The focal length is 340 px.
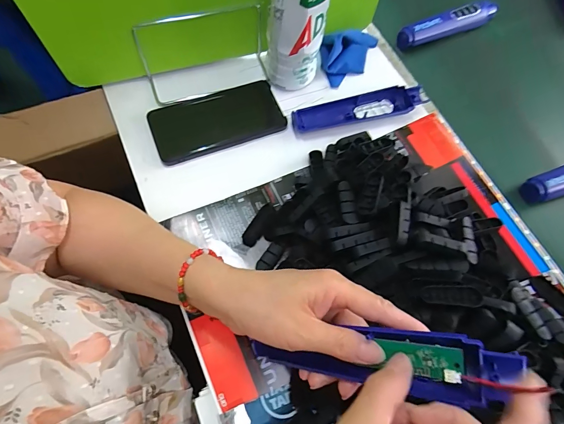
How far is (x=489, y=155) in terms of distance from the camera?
1.919ft

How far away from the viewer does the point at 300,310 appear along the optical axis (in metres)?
0.230

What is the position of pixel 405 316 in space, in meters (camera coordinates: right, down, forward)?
(0.084, 0.071, 0.232)

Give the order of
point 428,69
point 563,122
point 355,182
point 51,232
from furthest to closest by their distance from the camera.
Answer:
point 563,122
point 428,69
point 355,182
point 51,232

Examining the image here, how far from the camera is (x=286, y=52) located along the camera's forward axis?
39.1 centimetres

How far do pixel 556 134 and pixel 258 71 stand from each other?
53.0 cm

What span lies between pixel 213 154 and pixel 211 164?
0.013 meters

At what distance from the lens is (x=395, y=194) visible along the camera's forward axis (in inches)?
13.61

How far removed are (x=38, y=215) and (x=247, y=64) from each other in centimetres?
31.5

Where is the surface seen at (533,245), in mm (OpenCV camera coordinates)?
(280, 38, 379)

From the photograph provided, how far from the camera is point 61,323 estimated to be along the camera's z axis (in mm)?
207

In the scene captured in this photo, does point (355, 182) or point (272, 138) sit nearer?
point (355, 182)

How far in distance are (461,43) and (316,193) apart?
39.8 cm

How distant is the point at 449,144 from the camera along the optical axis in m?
0.425

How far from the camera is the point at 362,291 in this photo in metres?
0.240

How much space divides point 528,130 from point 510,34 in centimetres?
15.9

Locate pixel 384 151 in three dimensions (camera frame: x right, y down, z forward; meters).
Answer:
(0.119, -0.070, 0.395)

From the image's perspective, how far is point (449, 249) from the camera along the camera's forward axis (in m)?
0.300

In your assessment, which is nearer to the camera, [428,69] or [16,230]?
[16,230]

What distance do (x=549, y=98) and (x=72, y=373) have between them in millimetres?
759

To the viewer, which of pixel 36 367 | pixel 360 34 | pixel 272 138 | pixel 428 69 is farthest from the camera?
pixel 428 69

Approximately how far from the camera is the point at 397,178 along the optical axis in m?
0.371

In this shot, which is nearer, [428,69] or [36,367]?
[36,367]
